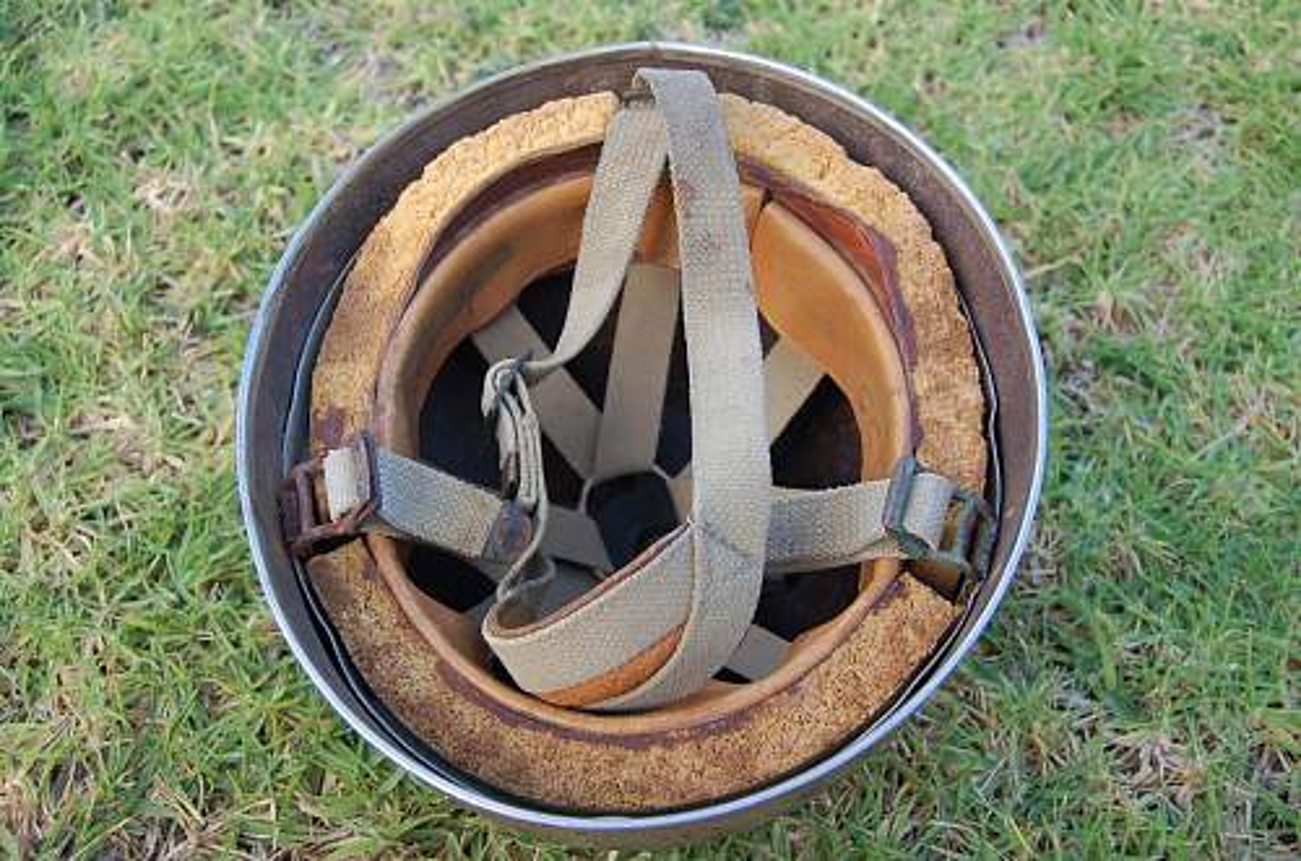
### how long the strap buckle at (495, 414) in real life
Roughly 44mm

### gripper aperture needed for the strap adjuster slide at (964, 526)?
Roughly 27mm

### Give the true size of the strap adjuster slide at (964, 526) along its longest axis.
Roughly 38mm

